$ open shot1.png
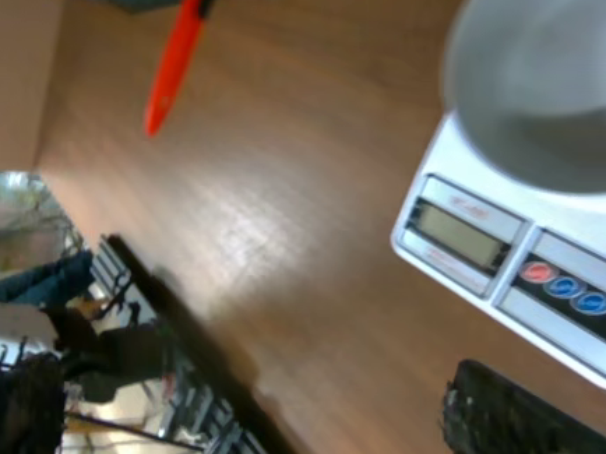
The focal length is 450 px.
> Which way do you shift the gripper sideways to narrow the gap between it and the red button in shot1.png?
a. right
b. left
a.
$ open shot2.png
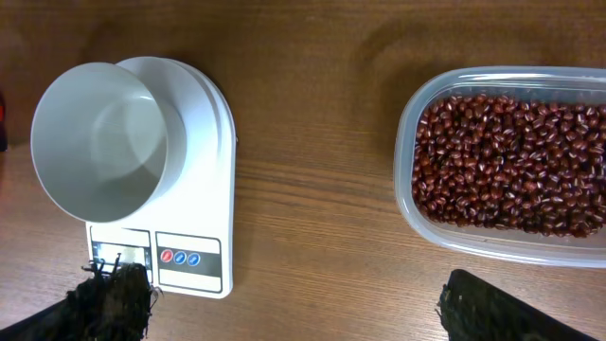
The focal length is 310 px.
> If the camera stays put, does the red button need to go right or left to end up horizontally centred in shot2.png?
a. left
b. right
b.
